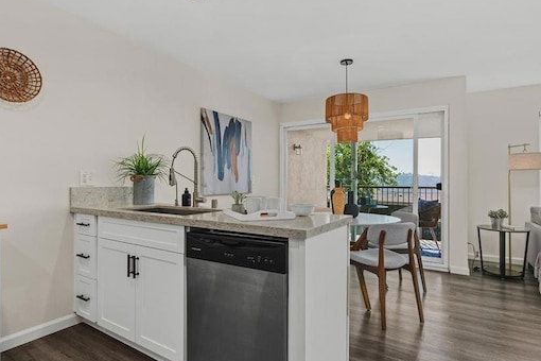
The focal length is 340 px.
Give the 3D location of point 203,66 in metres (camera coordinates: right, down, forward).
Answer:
(-0.75, -1.26, 3.70)

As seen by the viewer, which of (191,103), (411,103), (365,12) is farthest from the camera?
(411,103)

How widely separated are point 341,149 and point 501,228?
220cm

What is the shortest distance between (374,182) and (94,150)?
3.64m

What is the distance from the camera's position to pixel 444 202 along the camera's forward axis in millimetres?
4306

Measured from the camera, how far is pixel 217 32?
9.47ft

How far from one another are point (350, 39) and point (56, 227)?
2.86m

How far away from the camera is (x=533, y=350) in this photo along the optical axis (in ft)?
7.48

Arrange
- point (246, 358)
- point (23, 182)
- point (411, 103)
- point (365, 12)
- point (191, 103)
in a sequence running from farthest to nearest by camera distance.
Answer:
point (411, 103) → point (191, 103) → point (365, 12) → point (23, 182) → point (246, 358)

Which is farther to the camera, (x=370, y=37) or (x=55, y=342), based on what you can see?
(x=370, y=37)

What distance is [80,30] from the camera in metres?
2.54

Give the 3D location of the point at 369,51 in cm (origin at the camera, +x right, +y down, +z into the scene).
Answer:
(96, -126, 335)

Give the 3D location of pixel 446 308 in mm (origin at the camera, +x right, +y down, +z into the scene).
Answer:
(1515, 1109, 3033)

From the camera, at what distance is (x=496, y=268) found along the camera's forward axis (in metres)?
4.45

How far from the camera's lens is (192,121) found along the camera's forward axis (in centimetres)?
369

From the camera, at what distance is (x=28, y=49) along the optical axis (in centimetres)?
222

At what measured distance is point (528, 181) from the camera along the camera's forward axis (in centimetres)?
463

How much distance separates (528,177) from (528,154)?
52cm

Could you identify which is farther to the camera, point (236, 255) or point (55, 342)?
point (55, 342)

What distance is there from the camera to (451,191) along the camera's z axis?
13.9 ft

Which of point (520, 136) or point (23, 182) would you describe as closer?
point (23, 182)

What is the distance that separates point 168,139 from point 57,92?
1127mm

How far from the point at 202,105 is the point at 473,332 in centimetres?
325
